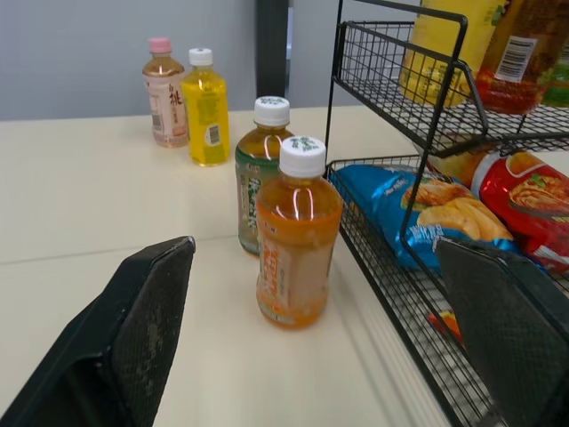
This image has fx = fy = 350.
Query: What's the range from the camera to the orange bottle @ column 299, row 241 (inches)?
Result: 9.0 inches
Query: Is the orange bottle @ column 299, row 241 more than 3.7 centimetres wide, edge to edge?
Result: yes
